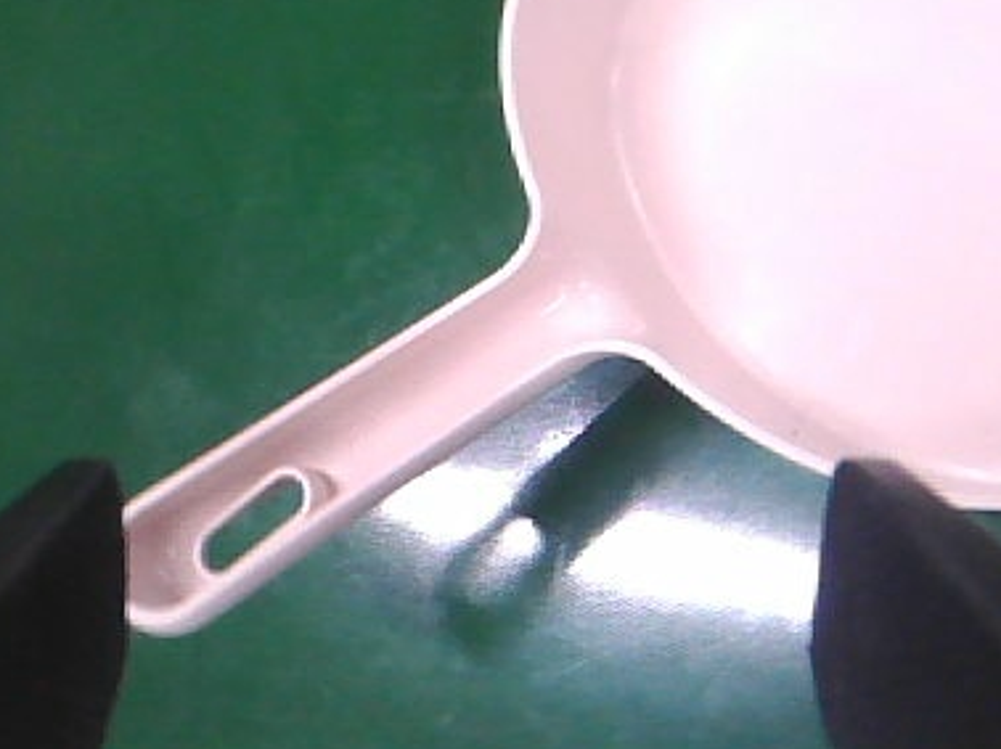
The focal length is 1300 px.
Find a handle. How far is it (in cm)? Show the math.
Position in the image: (340, 448)
Edges: (319, 384), (390, 490)
Span in the image = √((390 - 319)² + (490 - 384)²) = 128 px
Real span ≈ 2.9 cm
Depth = focal length · real span / span in the image = 1300 · 2.9 / 128 = 29.5 cm
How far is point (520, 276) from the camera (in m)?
0.30
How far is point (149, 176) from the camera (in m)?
0.44
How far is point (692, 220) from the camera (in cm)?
35.5
